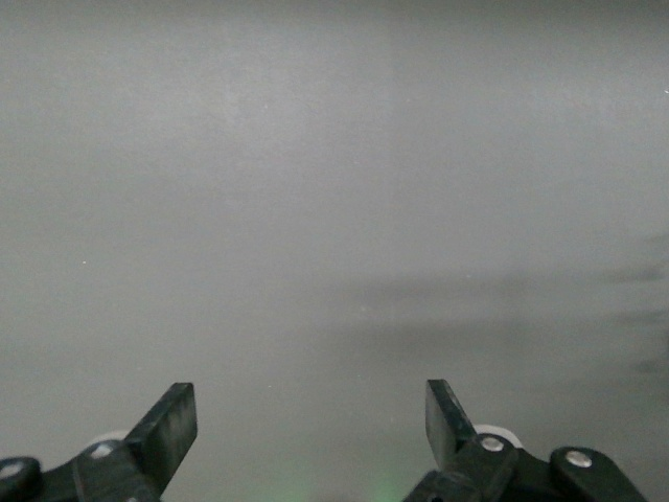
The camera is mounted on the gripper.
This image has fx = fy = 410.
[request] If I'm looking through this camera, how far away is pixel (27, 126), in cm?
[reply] 53.0 cm
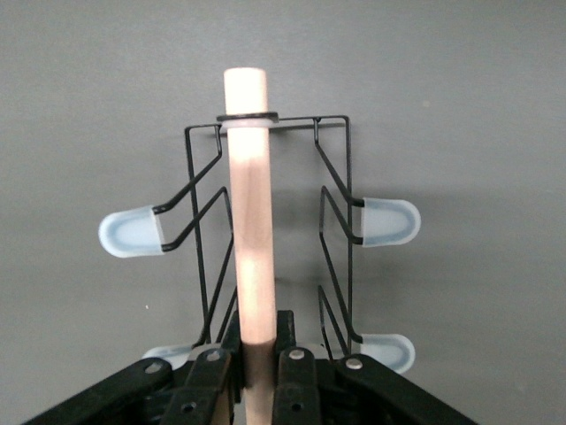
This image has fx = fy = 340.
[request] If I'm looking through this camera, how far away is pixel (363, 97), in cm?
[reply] 29.6 cm
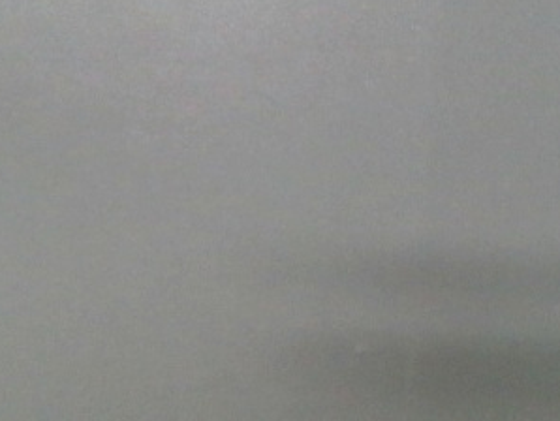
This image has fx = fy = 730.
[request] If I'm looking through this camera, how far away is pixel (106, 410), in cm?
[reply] 60.6 cm
